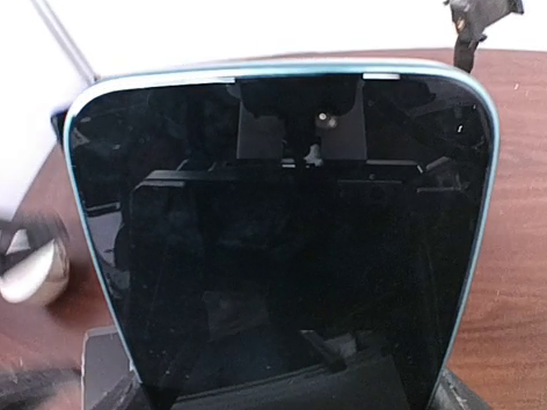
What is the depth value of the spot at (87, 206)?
6.4 centimeters
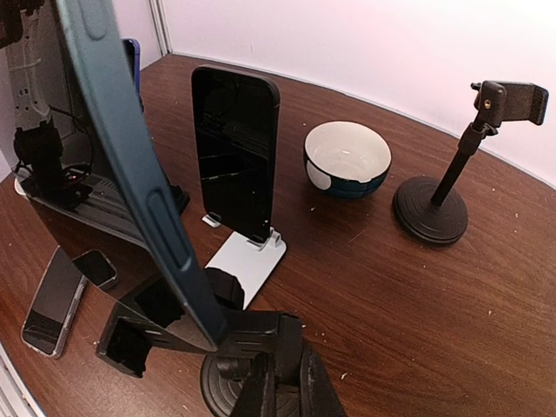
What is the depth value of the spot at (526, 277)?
30.4 centimeters
